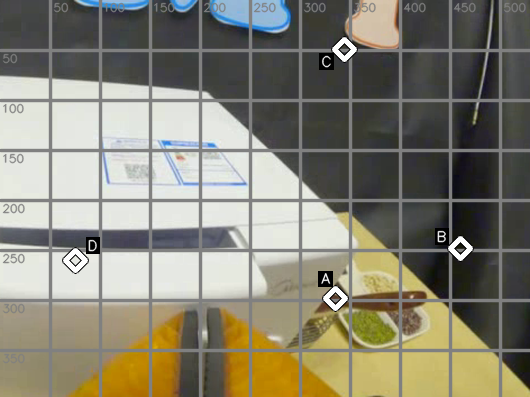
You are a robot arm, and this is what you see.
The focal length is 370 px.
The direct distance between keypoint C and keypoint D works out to 63 cm.
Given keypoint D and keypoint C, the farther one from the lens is keypoint C.
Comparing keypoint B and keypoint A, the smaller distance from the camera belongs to keypoint A.
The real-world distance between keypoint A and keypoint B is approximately 66 cm.
